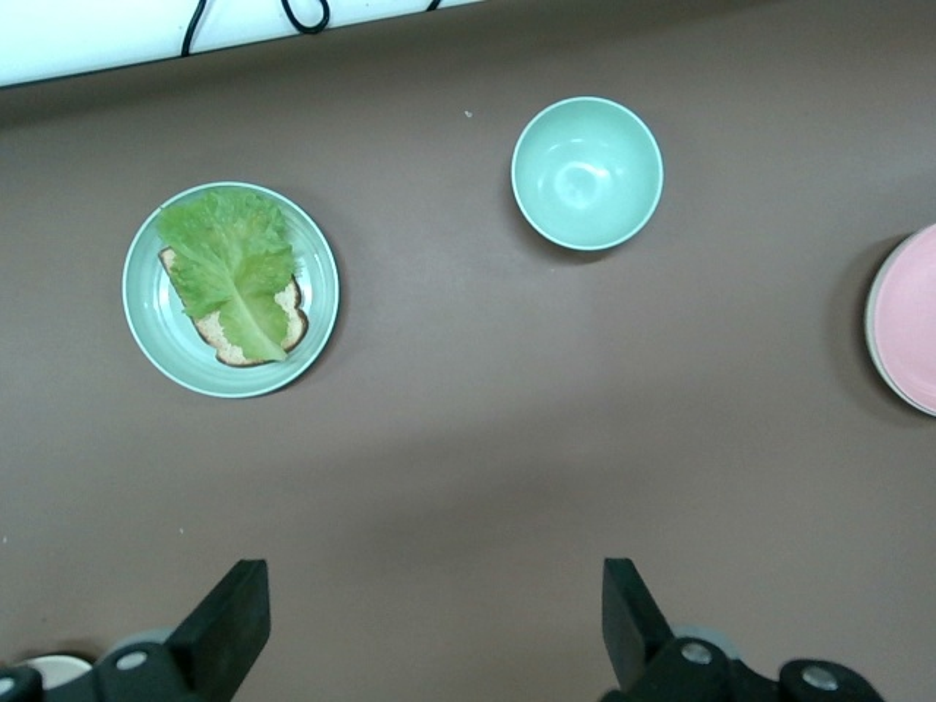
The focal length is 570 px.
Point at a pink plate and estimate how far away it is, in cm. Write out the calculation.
Pixel: (901, 303)
Edges: (900, 243), (900, 397)
Size in the image = 397 - 243 = 154 px
True size ≈ 14.8 cm
Depth = focal length * true size / size in the image = 570 * 14.8 / 154 = 54.8 cm
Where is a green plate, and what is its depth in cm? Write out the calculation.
Pixel: (167, 337)
Edges: (123, 289), (338, 289)
Size in the image = 338 - 123 = 215 px
True size ≈ 20.2 cm
Depth = focal length * true size / size in the image = 570 * 20.2 / 215 = 53.6 cm
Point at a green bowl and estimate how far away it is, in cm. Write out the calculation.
Pixel: (587, 168)
Edges: (587, 97), (587, 249)
Size in the image = 249 - 97 = 152 px
True size ≈ 13.7 cm
Depth = focal length * true size / size in the image = 570 * 13.7 / 152 = 51.4 cm
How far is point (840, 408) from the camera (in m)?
0.564
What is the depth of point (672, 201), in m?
0.552
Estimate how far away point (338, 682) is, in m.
0.566
